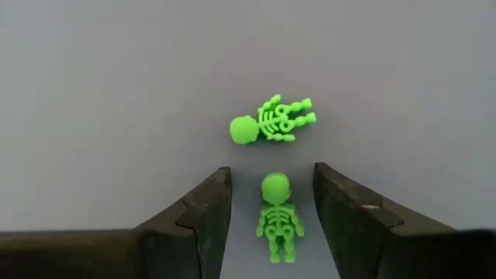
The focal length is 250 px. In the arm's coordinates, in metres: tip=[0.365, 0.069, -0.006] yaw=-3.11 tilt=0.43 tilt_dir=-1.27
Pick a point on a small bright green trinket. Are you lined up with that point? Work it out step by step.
Small bright green trinket: at (280, 224)
Where the gripper would land: (271, 180)
Error right in the image ≈ 0.003 m
Error up in the image ≈ -0.018 m
Image right, in the arm's axes = (cos(yaw), sin(yaw)) = (cos(-3.11), sin(-3.11)) = (-1.000, -0.032)
Image up, in the arm's axes = (-sin(yaw), cos(yaw)) = (0.032, -1.000)
Move = error right × image right + error up × image up = 0.003 × (-1.000, -0.032) + (-0.018) × (0.032, -1.000) = (-0.004, 0.018) m
Target = tip + move = (0.365, 0.069) + (-0.004, 0.018) = (0.361, 0.087) m
Distance to move = √((-0.004)² + 0.018²) = 0.018 m
Lined up (within 0.02 m)? 0.018 < 0.02, so yes
